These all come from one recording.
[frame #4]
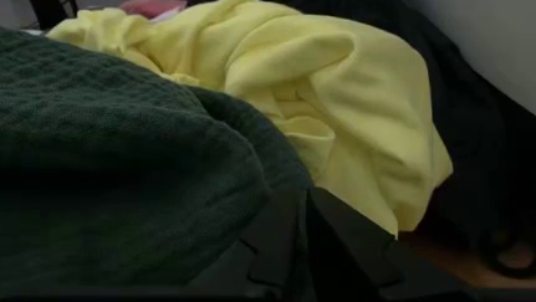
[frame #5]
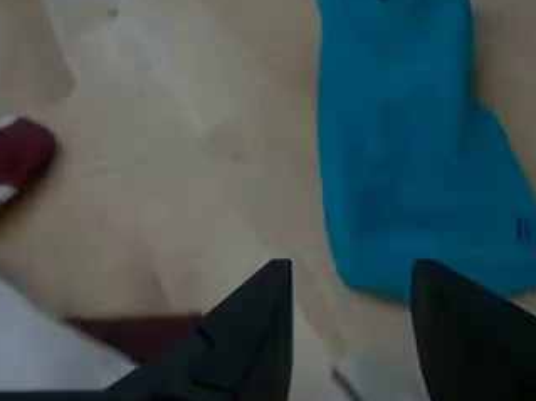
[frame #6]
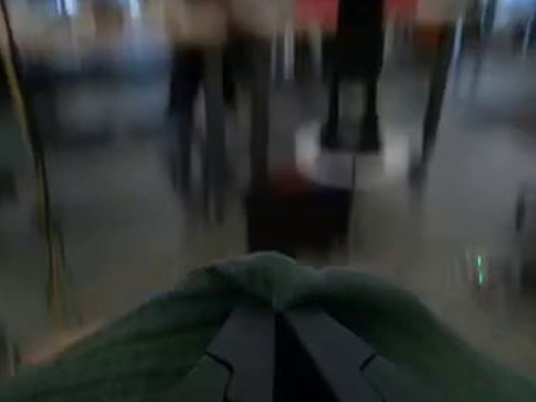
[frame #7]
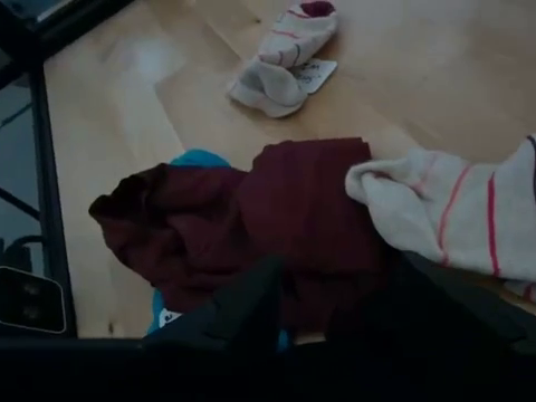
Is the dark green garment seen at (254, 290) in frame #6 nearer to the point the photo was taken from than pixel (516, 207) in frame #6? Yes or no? yes
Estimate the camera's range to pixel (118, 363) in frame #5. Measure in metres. 0.182
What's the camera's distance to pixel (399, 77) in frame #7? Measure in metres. 0.253
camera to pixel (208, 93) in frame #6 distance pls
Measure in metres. 2.268
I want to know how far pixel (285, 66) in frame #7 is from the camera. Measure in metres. 0.276
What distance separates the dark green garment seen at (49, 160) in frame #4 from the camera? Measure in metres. 0.100
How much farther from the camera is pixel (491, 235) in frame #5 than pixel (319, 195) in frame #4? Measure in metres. 0.078
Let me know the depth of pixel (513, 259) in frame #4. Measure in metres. 0.238
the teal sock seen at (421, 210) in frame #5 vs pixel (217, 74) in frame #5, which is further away pixel (217, 74) in frame #5
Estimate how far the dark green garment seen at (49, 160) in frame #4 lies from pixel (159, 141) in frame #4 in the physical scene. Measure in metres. 0.028
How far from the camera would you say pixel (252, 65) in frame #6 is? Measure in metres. 2.208
